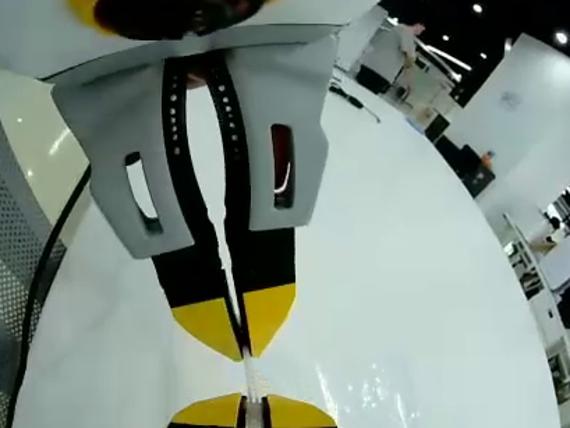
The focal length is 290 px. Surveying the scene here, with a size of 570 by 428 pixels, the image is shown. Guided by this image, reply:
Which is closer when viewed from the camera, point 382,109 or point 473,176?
point 382,109

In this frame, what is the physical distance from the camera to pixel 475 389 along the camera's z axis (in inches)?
11.68

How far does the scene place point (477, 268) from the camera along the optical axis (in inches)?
22.99

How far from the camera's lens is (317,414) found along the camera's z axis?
0.081m

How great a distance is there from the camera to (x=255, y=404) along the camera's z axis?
0.316 feet

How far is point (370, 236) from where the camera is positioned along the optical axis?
38.9cm

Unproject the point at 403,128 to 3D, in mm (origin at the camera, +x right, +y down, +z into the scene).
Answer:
(527, -384, 1191)

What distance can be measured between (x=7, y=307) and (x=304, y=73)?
0.720 ft

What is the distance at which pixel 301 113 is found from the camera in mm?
80

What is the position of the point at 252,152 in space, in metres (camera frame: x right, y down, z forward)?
(-0.009, -0.018, 0.082)

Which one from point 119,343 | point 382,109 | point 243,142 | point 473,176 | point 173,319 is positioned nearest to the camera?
point 243,142

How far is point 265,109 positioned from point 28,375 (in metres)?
0.186

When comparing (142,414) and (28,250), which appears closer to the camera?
(142,414)

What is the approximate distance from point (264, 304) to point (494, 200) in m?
2.475

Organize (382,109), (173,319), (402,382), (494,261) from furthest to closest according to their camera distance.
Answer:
(382,109)
(494,261)
(402,382)
(173,319)

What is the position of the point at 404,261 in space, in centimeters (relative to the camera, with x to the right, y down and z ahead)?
(17.5, 6.4, 39.7)

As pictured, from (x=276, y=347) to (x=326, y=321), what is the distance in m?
0.062

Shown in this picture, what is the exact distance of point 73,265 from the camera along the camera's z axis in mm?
164

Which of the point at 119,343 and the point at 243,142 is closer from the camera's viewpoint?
the point at 243,142

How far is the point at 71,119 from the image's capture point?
0.201ft

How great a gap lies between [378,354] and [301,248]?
0.436 feet

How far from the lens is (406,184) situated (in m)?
0.640

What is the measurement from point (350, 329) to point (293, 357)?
74mm
